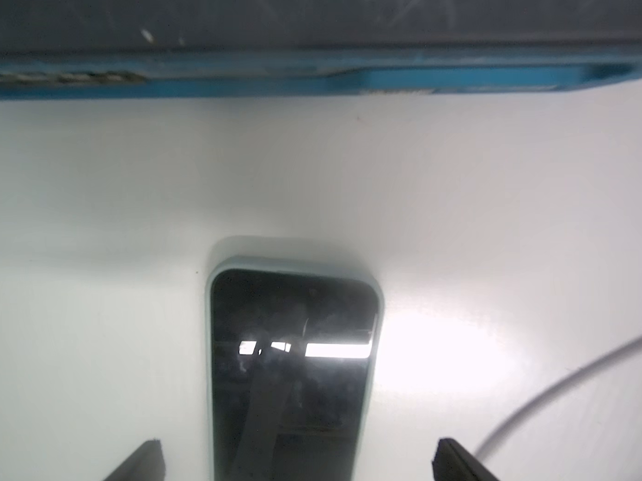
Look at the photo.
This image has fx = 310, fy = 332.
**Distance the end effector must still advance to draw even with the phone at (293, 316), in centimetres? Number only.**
4.8

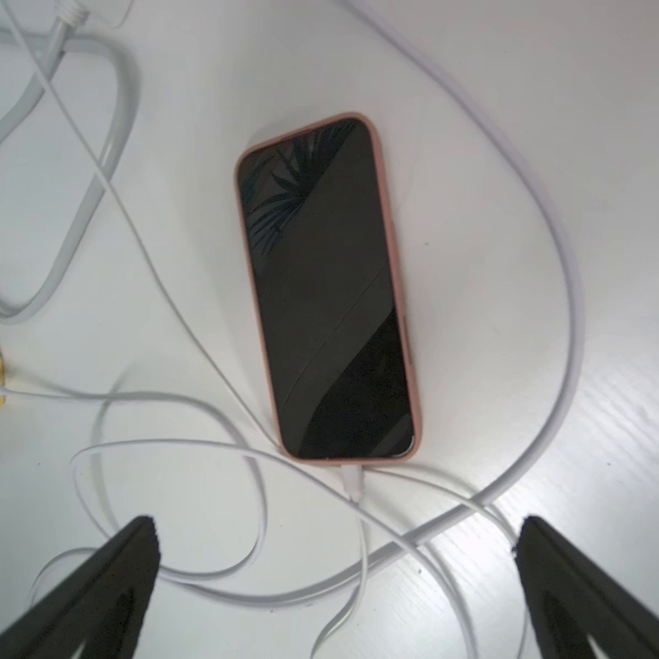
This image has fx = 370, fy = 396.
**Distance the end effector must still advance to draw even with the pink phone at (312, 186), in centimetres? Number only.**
12.6

